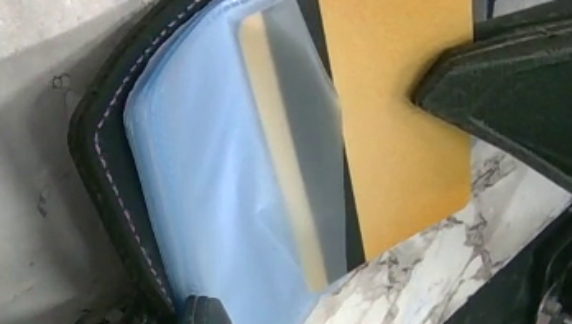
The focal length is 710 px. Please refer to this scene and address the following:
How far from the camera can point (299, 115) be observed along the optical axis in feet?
0.519

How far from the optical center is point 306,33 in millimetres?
151

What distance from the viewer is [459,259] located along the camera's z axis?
0.293m

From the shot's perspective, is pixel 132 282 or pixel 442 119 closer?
pixel 132 282

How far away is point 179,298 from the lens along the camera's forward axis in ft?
0.458

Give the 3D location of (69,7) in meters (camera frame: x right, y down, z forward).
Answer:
(-0.036, -0.026, 0.117)

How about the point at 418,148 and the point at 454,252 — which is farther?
the point at 454,252

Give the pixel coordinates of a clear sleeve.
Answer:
(281, 148)

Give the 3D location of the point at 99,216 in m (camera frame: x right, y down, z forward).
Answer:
(-0.034, 0.010, 0.128)

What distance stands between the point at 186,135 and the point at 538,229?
0.273 m

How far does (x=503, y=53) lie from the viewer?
16.7cm

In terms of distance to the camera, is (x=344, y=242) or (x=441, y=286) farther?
(x=441, y=286)

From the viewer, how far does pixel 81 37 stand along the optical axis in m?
0.121

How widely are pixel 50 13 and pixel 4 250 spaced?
4.1 cm

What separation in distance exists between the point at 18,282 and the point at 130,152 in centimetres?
3.1

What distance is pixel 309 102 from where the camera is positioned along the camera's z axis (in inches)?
6.26

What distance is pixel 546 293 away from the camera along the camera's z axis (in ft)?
1.246

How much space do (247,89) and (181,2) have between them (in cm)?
2.3
